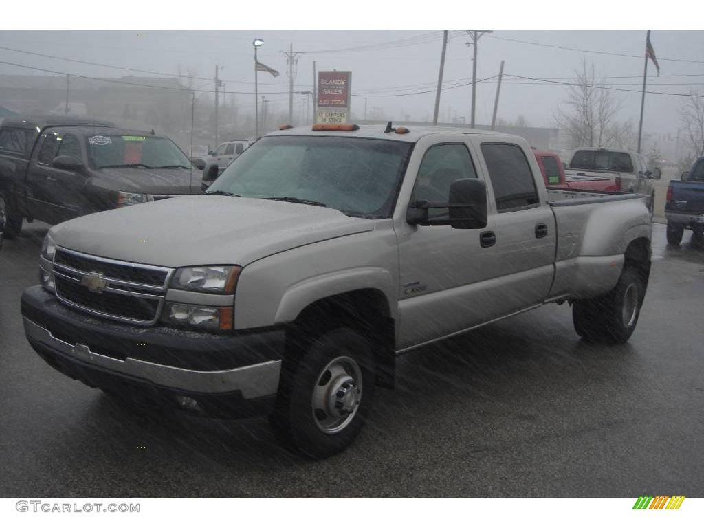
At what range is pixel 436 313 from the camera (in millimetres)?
4754

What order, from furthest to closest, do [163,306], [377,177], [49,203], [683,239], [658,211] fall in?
[658,211] → [683,239] → [49,203] → [377,177] → [163,306]

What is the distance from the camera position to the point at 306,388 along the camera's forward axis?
382cm

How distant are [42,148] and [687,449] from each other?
979 cm

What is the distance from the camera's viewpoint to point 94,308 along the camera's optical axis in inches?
152

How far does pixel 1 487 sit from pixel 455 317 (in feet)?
9.50

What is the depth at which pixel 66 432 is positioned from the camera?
168 inches

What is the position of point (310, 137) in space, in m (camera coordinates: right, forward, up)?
(-0.30, 5.24, 0.92)

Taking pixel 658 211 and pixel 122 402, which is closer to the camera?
pixel 122 402

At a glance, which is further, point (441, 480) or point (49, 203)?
point (49, 203)

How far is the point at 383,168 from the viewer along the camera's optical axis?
4.74 m

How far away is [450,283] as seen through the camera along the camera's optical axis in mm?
4867

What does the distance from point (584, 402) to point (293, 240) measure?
268cm

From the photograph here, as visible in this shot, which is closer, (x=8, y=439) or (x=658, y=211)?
(x=8, y=439)

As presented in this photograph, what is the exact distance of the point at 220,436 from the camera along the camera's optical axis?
434 cm

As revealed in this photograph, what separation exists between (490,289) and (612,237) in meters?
1.80

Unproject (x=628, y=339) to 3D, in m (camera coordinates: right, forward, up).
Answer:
(2.69, 7.06, -0.74)

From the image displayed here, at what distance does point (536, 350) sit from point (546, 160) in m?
8.36

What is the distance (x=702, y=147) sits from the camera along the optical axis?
144 ft

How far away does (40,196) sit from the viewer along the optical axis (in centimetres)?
1058

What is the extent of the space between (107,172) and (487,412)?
6.83 m

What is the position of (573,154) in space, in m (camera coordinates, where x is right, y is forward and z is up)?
(6.02, 19.75, 2.99)

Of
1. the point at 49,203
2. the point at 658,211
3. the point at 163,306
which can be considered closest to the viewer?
the point at 163,306
